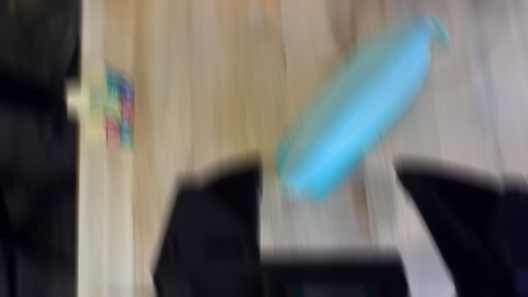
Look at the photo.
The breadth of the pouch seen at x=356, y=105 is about 9 cm.
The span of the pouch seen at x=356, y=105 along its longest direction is 23 cm.
